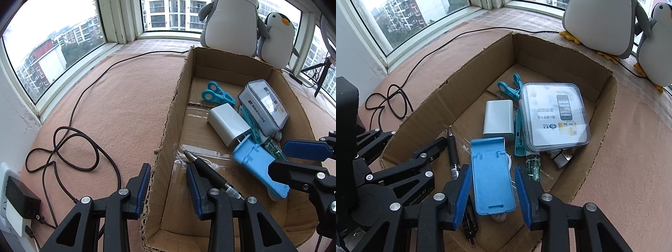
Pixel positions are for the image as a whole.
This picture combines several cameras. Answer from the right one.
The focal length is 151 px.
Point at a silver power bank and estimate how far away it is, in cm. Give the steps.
Pixel: (499, 119)
Endpoints: (484, 121), (513, 120)
Span in pixels = sqrt((513 - 484)^2 + (121 - 120)^2) = 29 px
Physical span ≈ 3.4 cm
Distance = focal length * physical span / span in pixels = 151 * 3.4 / 29 = 17.7 cm
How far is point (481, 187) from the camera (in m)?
0.13
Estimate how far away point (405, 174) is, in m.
0.12
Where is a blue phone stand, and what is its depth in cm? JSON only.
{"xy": [492, 179], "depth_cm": 13.7}
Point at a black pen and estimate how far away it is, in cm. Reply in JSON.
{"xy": [452, 148], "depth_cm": 17.6}
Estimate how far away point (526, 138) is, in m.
0.14
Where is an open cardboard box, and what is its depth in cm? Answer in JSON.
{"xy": [604, 116], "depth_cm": 12.3}
